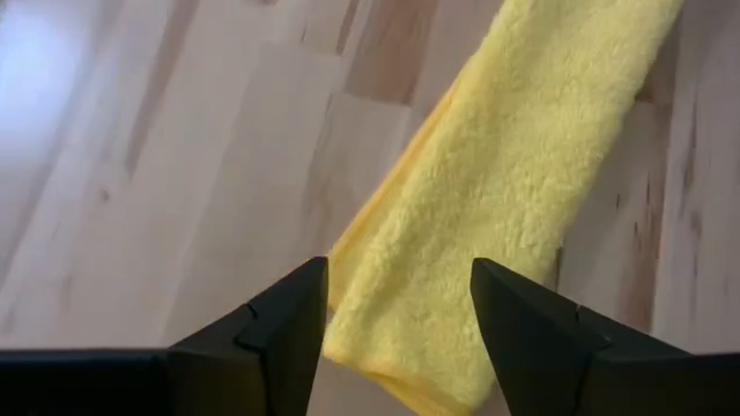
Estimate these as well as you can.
Input: Which direction along each gripper axis, and how far, to get the fingertips on the towel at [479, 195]? (in centimetres) A rough figure will do. Say it as you would aloud.
Output: right by four centimetres, up by zero centimetres, forward by seven centimetres
